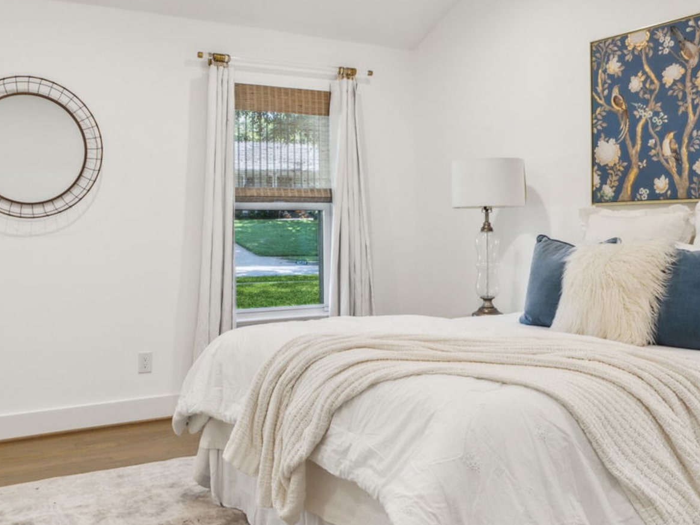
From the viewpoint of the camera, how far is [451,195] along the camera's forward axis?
4.67 meters

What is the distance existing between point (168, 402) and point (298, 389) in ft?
8.21

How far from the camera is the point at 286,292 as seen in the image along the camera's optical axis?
523cm

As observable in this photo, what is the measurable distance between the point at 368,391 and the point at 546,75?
280 centimetres

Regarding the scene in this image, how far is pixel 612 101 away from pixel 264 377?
8.05ft

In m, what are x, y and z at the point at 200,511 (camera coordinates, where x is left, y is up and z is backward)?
(0.61, -0.99, -3.02)

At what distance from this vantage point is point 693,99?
11.4ft

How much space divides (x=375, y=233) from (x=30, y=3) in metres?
2.62

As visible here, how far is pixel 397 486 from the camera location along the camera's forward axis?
1.79 meters

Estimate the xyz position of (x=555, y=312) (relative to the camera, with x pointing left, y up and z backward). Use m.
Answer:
(-0.85, -0.20, -3.16)

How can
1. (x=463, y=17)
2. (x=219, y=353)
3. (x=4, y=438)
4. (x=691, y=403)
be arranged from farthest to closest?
1. (x=463, y=17)
2. (x=4, y=438)
3. (x=219, y=353)
4. (x=691, y=403)

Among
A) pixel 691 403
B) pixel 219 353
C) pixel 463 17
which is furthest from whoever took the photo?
pixel 463 17

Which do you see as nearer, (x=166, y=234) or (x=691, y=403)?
(x=691, y=403)

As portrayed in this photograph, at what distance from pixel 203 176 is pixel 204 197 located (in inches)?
5.7

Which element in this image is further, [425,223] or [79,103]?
[425,223]

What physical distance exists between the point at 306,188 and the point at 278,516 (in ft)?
9.81

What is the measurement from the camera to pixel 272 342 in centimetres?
270

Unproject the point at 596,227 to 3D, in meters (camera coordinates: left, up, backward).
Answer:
(-1.16, 0.17, -3.60)

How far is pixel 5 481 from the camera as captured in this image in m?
3.43

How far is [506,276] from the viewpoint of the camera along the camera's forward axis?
4606mm

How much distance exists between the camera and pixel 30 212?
4124mm

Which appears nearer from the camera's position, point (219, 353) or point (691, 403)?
point (691, 403)

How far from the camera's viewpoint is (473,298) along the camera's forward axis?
4.84m
